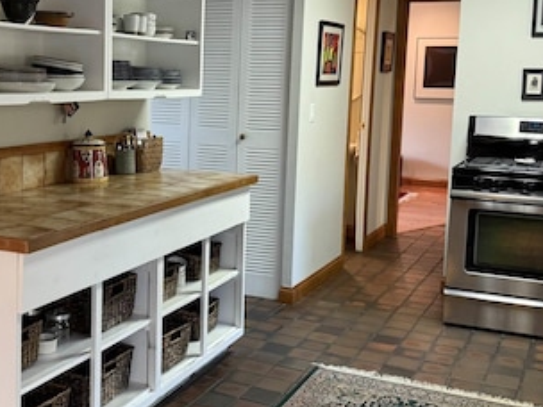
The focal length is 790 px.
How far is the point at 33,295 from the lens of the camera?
2295mm

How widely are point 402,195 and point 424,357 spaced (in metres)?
5.43

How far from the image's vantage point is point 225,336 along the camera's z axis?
3844 mm

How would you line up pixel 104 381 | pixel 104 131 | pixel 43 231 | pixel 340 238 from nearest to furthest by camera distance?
1. pixel 43 231
2. pixel 104 381
3. pixel 104 131
4. pixel 340 238

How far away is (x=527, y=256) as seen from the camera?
457cm

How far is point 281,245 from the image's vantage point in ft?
16.2

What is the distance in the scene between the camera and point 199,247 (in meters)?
3.59

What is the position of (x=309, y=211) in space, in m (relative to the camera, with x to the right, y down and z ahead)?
(0.24, 0.05, 5.12)

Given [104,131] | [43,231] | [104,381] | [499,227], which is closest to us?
[43,231]

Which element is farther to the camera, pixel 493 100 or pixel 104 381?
pixel 493 100

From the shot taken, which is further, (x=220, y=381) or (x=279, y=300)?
(x=279, y=300)

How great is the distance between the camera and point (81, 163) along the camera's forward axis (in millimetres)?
3272

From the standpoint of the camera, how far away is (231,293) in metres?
3.97

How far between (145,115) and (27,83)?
1.28 m

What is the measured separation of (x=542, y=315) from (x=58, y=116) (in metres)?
2.86

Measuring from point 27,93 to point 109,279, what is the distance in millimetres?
746

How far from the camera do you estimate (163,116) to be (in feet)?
16.8

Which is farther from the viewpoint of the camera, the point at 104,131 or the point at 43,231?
the point at 104,131

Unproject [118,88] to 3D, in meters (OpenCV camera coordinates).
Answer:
(-0.64, -0.49, 3.25)

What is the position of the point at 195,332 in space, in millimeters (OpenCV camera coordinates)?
(-355, 597, 3652)

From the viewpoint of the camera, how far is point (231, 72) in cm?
489

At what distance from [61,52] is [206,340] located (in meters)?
1.47

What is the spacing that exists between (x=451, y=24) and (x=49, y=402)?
799 centimetres
